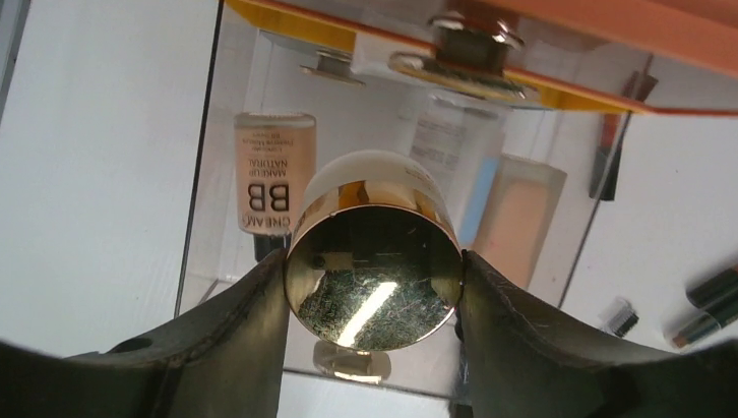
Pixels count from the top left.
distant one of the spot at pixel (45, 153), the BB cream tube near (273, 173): the spot at pixel (45, 153)
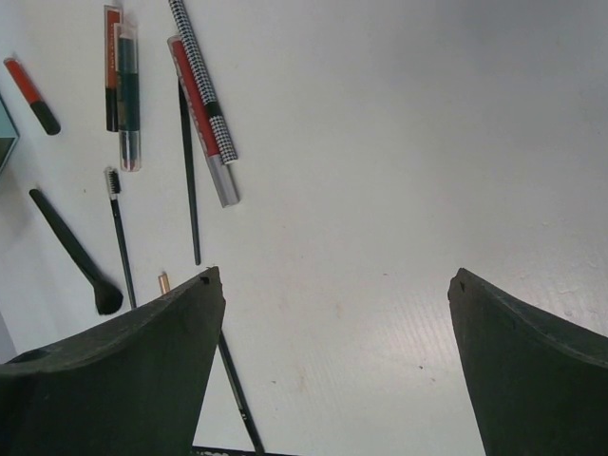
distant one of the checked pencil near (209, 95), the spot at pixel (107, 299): the spot at pixel (107, 299)
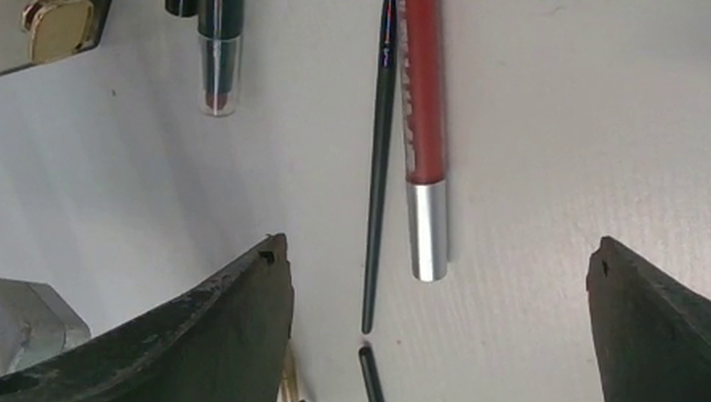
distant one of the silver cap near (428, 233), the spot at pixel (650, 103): the silver cap near (428, 233)
